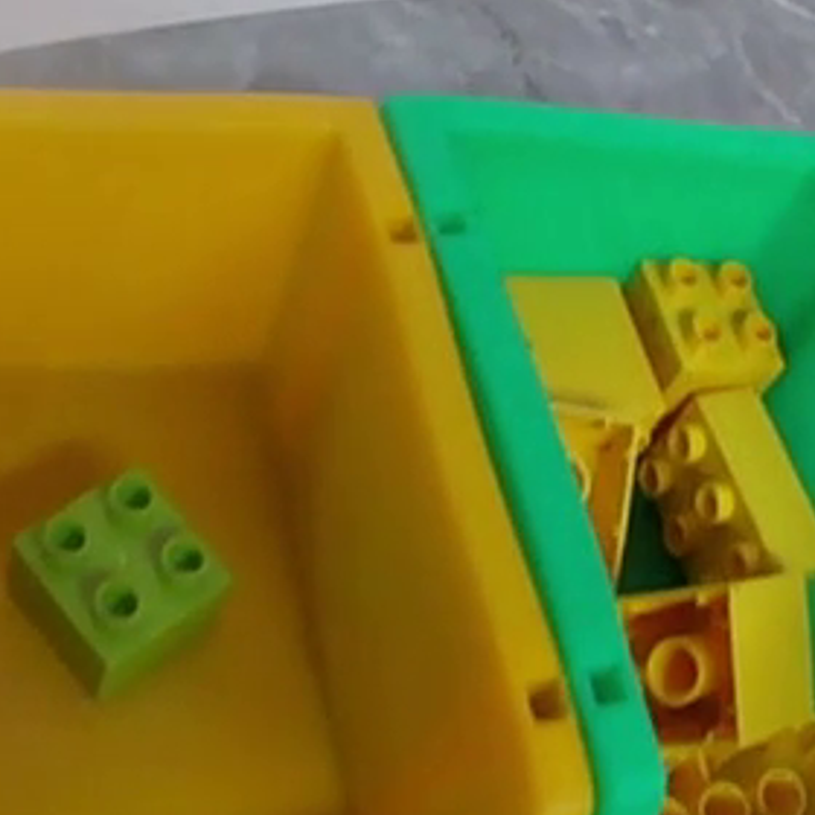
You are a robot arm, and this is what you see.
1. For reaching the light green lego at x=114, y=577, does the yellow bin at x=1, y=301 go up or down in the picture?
Down.
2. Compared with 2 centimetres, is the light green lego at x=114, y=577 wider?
Yep.
